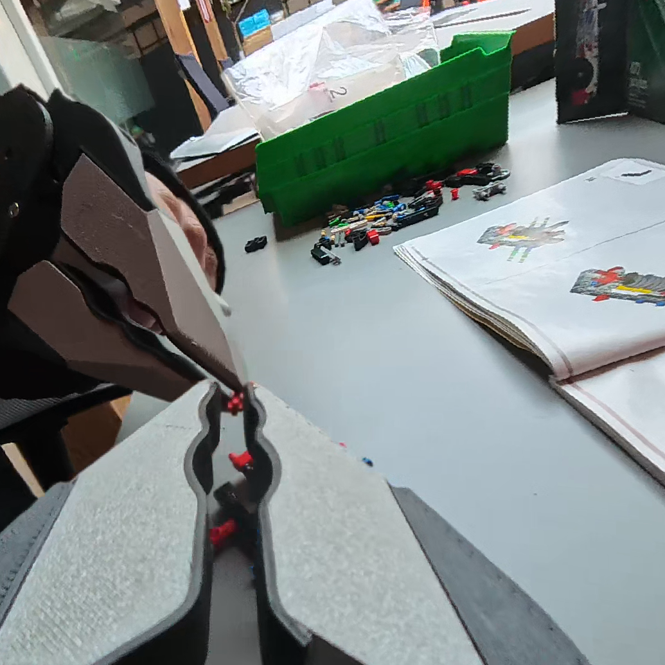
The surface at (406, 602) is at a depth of 71 mm.
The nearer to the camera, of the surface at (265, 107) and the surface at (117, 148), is the surface at (117, 148).
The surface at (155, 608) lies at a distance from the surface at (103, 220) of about 143 mm.
